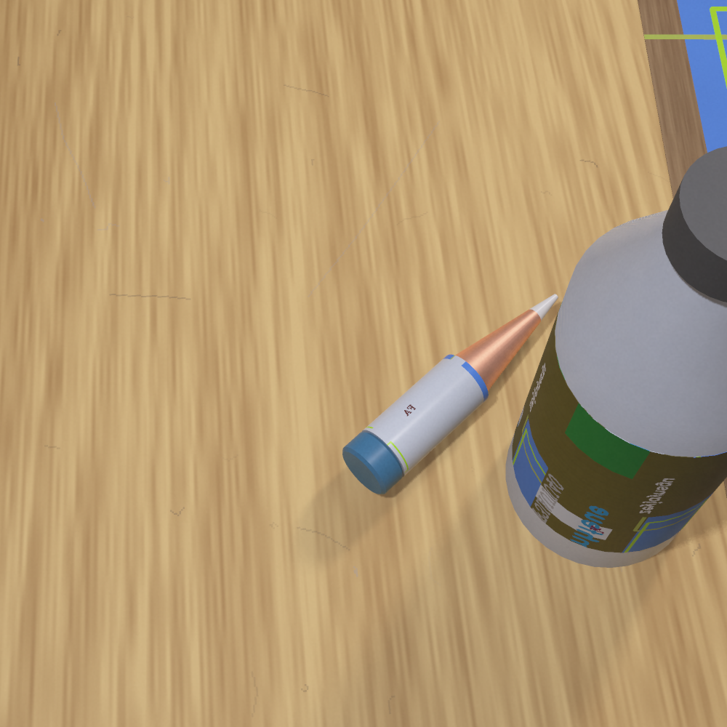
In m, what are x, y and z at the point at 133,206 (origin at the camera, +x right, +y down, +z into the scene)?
(-0.080, -0.055, 0.392)

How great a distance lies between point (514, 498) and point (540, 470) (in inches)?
1.37

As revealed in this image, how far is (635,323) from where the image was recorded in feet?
0.793

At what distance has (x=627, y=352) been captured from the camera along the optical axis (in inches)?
9.64

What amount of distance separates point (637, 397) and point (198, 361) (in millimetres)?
165

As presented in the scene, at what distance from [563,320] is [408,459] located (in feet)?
0.290

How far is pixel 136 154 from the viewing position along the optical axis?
403 mm

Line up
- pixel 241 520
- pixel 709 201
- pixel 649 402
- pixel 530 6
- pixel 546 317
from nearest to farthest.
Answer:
1. pixel 709 201
2. pixel 649 402
3. pixel 241 520
4. pixel 546 317
5. pixel 530 6

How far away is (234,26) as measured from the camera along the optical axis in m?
0.432

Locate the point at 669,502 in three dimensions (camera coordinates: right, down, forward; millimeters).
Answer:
(79, 36, 288)

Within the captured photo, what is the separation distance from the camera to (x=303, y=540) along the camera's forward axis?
13.33 inches

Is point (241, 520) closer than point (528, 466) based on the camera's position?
No

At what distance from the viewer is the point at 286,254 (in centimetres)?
38.5

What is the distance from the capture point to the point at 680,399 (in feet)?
0.798

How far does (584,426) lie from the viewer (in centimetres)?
27.0

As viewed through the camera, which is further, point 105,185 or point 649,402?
point 105,185

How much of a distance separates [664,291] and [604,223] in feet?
0.540
